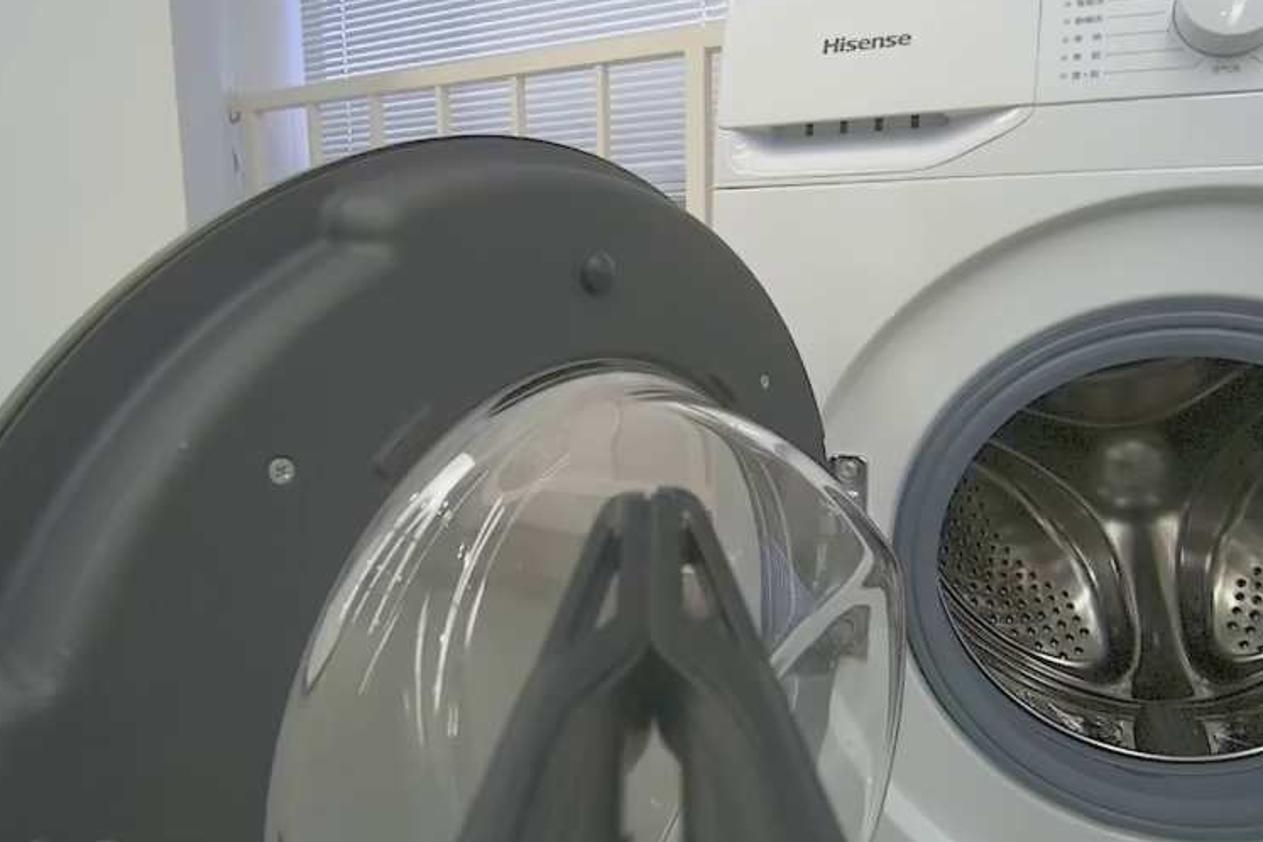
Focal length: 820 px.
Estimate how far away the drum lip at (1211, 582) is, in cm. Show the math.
Physical size ~ 30.9 cm
Edge pixels: (1167, 300), (1252, 839)
Size in the image = sqrt((1252 - 1167)**2 + (839 - 300)**2) = 546 px
Distance from the camera = focal length * physical size / size in the image = 820 * 30.9 / 546 = 46.4 cm
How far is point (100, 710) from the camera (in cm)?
15.3
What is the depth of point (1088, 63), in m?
0.425
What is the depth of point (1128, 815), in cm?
47.5
